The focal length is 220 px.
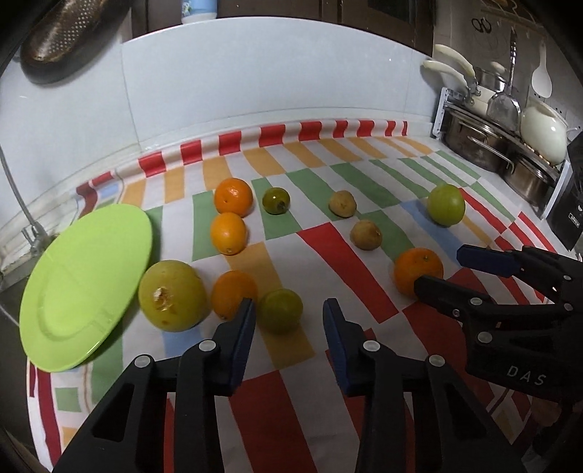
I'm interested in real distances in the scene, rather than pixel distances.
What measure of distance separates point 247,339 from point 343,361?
44 mm

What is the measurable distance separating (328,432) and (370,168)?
0.334 meters

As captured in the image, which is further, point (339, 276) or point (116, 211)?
point (116, 211)

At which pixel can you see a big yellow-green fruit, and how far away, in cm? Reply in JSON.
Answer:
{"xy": [173, 295], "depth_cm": 11.6}

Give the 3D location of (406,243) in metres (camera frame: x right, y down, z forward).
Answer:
(0.117, -0.004, 0.202)

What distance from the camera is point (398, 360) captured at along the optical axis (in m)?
0.066

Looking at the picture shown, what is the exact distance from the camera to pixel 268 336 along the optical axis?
5.58 inches

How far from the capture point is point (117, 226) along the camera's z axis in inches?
8.15

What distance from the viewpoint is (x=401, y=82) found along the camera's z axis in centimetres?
37.4

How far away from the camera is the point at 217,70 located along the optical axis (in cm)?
25.8

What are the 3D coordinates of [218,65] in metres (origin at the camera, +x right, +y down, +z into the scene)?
(-0.111, -0.285, 0.252)

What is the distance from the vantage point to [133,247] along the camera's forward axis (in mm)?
181

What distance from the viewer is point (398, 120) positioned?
1.419ft

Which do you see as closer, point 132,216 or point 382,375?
point 382,375

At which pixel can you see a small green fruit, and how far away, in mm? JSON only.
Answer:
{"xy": [280, 309], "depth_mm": 132}

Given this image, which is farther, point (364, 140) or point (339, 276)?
point (364, 140)

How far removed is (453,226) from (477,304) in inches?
7.47

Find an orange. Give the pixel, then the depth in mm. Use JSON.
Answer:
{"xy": [233, 293], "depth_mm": 135}

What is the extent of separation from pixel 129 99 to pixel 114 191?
160mm

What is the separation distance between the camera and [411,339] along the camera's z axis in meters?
0.135

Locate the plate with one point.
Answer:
[80, 287]
